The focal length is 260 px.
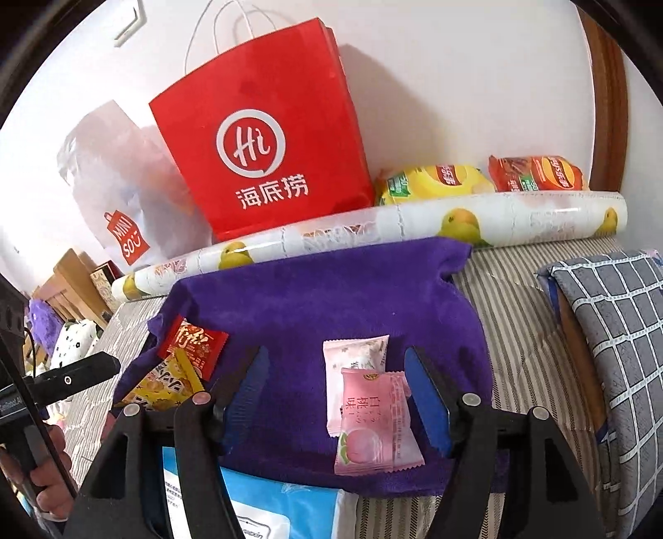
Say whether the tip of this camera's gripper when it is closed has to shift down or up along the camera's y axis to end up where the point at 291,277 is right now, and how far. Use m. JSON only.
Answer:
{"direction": "up", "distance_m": 0.042}

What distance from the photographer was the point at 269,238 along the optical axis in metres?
0.268

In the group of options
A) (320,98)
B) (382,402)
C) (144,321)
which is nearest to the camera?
(382,402)

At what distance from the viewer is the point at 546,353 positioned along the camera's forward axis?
15.3 centimetres

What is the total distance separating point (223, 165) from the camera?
0.259 m

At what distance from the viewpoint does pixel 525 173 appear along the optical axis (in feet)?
0.866

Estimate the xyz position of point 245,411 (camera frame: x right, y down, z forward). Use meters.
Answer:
(-0.033, 0.047, 0.079)

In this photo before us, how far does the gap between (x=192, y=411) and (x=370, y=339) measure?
0.500ft

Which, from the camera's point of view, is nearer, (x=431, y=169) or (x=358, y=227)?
(x=358, y=227)

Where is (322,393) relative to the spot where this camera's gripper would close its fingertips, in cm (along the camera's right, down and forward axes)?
(-1.2, 4.7, 5.1)

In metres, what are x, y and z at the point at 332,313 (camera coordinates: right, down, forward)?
(-0.004, 0.029, 0.238)

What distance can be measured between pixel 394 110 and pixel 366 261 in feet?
0.766

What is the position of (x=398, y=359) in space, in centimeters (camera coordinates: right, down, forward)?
(4.7, 5.9, 18.4)

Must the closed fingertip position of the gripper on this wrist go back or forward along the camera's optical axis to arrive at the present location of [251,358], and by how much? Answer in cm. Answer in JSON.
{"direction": "back", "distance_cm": 2.9}

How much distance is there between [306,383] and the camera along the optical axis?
0.190m

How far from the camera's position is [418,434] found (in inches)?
5.15

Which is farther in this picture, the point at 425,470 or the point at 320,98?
the point at 320,98

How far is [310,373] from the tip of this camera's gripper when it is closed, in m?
0.079

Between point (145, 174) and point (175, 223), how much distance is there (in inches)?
3.62

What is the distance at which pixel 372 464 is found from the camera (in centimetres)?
12.1

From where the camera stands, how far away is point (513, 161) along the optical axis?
0.890 ft

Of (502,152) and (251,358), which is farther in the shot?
(502,152)

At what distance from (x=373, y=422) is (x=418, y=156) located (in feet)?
1.176

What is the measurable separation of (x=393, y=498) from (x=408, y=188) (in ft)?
1.030

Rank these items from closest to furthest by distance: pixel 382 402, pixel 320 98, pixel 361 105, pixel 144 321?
pixel 382 402 → pixel 320 98 → pixel 361 105 → pixel 144 321

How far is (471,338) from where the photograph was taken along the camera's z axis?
5.99 inches

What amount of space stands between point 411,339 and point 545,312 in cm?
13.8
